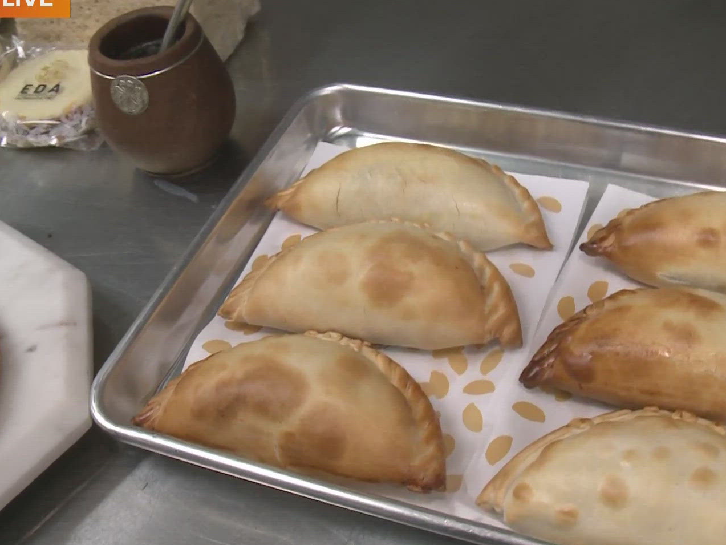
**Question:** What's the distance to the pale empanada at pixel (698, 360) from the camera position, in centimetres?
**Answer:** I'd say 36.3 cm.

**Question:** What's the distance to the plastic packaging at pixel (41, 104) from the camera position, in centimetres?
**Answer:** I'd say 51.6 cm.

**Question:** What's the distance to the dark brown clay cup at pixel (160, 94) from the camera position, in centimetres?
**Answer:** I'd say 43.1 cm.

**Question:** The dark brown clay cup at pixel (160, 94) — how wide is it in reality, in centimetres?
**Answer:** I'd estimate 8.1 cm.

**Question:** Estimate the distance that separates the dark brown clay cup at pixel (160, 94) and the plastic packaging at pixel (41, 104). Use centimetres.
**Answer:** That's roughly 12.7 cm.

